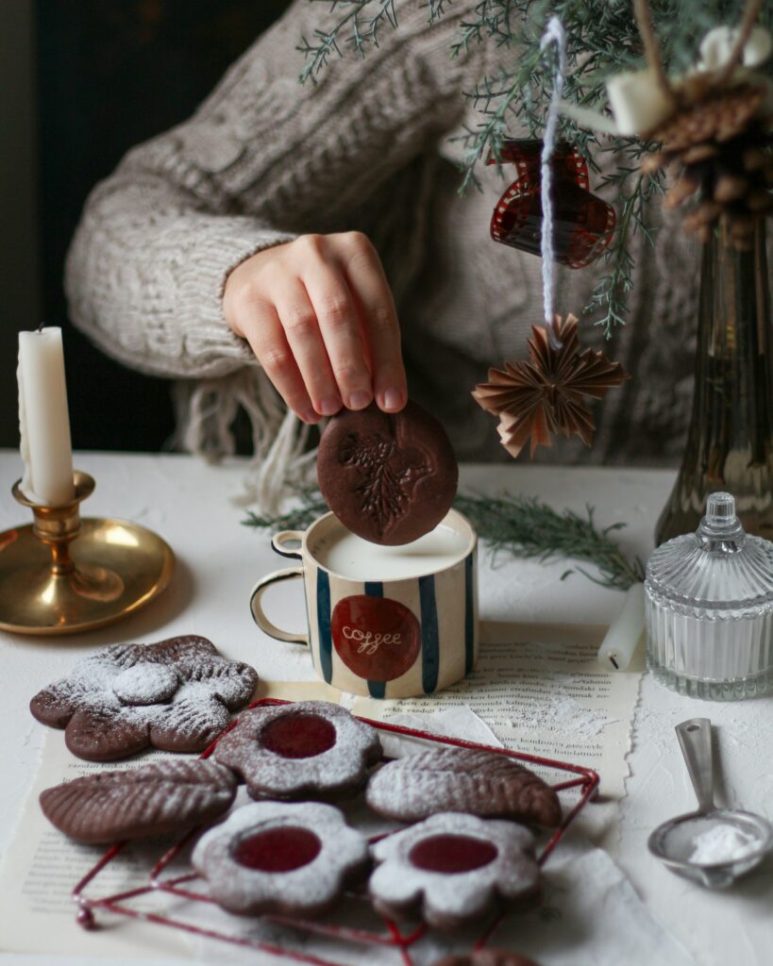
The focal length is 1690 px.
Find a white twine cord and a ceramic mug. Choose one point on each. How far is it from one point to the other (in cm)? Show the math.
White twine cord: pixel (547, 175), depth ≈ 77.5 cm
Ceramic mug: pixel (381, 607), depth ≈ 82.3 cm
Gap in the image plane ≈ 21.5 cm
Depth gap = 82.3 - 77.5 = 4.8 cm
Distance = √(gap in the image plane² + depth gap²) = √(21.5² + 4.8²) = 22.0 cm
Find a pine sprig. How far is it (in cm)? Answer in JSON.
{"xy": [510, 534], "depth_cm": 99.7}
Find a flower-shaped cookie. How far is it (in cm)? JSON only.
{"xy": [146, 697], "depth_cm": 83.1}
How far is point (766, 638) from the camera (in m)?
0.828
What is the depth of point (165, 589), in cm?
95.7
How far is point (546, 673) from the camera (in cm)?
86.8
